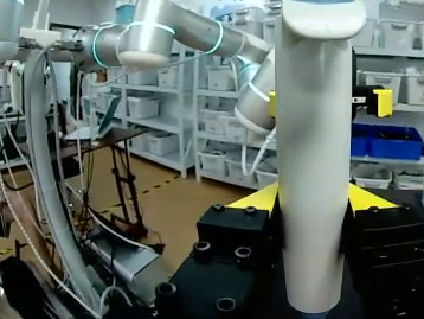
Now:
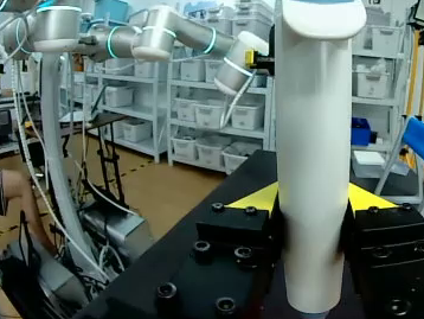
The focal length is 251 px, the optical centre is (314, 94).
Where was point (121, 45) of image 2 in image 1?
[106, 48]
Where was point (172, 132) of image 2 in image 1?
[200, 146]
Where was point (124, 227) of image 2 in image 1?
[134, 262]
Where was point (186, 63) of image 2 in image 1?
[213, 71]
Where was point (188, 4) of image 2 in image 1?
[215, 7]
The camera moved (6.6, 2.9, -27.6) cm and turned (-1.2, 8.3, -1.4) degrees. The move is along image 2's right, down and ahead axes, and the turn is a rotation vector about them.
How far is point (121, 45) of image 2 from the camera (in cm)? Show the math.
Match in image 1: (106, 48)
Lens distortion: too large to triangulate
Depth by eye ≈ 67.6 cm
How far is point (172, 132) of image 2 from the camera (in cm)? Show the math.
Match in image 1: (200, 146)
Lens distortion: too large to triangulate
Depth by eye ≈ 249.4 cm
